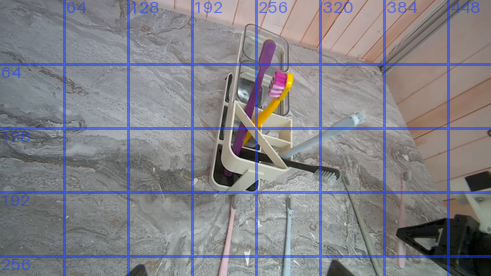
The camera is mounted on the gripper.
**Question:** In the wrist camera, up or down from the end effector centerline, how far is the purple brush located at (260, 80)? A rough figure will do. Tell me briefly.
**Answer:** Move 7 cm up.

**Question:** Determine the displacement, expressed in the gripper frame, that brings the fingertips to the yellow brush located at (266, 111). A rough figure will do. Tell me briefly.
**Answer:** Looks like 3 cm to the right, 5 cm up and 13 cm forward.

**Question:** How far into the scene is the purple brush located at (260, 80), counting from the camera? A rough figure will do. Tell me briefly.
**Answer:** I'd say 20 cm.

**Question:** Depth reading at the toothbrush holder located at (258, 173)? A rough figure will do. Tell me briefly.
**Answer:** 22 cm from the camera.

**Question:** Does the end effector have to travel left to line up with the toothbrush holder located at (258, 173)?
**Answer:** no

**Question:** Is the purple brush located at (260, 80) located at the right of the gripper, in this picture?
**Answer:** yes

